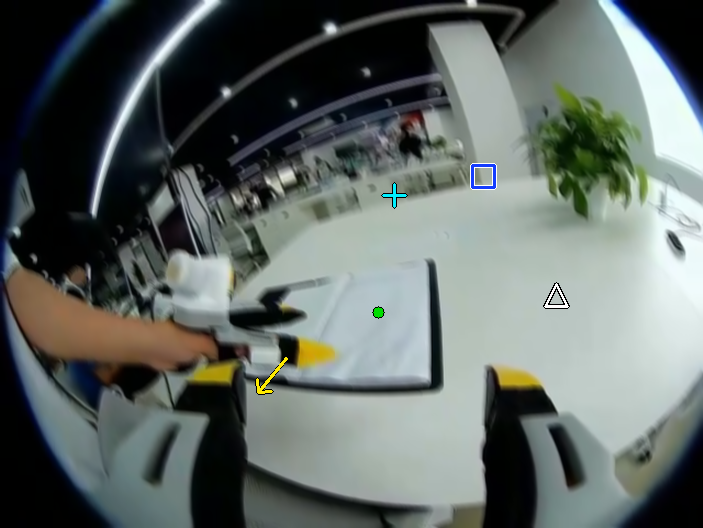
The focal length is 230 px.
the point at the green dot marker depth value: 38.5 centimetres.
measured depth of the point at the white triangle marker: 27.3 centimetres.
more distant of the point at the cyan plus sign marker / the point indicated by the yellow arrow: The point at the cyan plus sign marker.
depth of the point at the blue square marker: 234.3 centimetres.
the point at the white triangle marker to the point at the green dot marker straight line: 30.7 centimetres.
